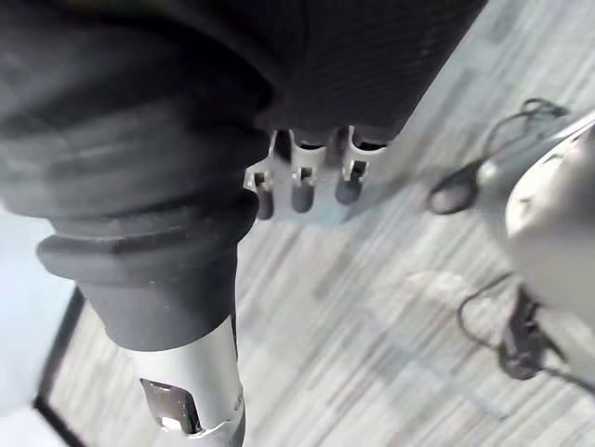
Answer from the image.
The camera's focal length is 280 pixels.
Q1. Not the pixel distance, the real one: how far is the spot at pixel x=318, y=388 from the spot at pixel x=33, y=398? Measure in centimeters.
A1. It's about 110.8 centimeters.

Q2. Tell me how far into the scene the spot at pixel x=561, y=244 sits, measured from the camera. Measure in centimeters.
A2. I'd estimate 21.1 centimeters.

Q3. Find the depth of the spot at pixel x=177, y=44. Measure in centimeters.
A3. Looks like 4.2 centimeters.

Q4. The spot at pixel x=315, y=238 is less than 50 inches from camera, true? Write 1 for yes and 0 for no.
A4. 1

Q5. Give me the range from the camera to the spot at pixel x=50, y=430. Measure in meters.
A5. Approximately 0.973 meters.

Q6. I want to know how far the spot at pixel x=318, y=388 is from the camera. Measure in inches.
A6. I'd say 27.3 inches.

